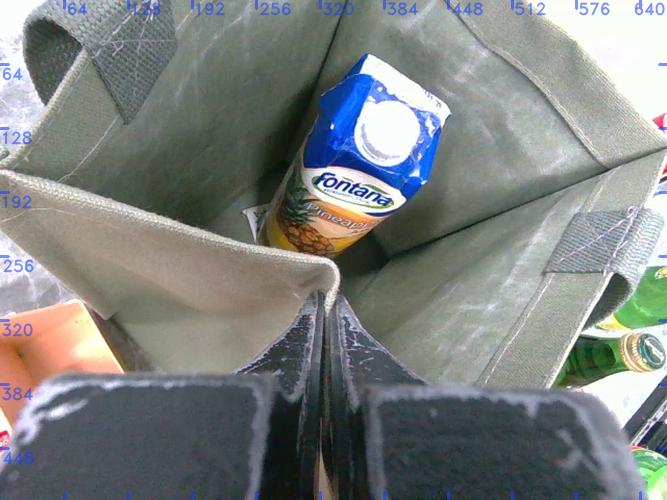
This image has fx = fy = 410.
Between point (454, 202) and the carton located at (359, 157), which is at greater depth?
point (454, 202)
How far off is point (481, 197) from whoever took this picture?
28.1 centimetres
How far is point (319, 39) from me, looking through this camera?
27.6 centimetres
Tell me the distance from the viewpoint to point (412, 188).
22.5 centimetres
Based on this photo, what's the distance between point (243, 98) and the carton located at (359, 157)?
10.0 centimetres
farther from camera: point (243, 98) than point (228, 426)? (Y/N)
Y
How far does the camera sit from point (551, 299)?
18.1 centimetres
